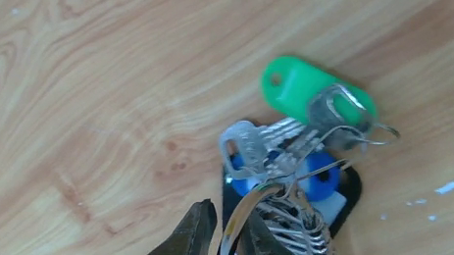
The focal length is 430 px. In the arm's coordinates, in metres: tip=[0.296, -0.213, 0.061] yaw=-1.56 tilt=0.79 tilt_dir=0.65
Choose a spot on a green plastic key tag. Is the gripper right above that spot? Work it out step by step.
Green plastic key tag: at (295, 80)
Going straight down, the gripper lands at: (264, 183)
Error right in the image ~ 0.009 m
Error up in the image ~ 0.042 m
Image right, in the arm's axes = (cos(yaw), sin(yaw)) = (cos(-1.56), sin(-1.56)) = (0.011, -1.000)
Image up, in the arm's axes = (-sin(yaw), cos(yaw)) = (1.000, 0.011)
Move = error right * image right + error up * image up = 0.009 * (0.011, -1.000) + 0.042 * (1.000, 0.011) = (0.042, -0.009) m
Goal = tip + move = (0.296, -0.213) + (0.042, -0.009) = (0.338, -0.222) m
Length of the move = sqrt(0.042**2 + (-0.009)**2) = 0.043 m
Lined up (within 0.02 m)? 0.043 >= 0.02, so no
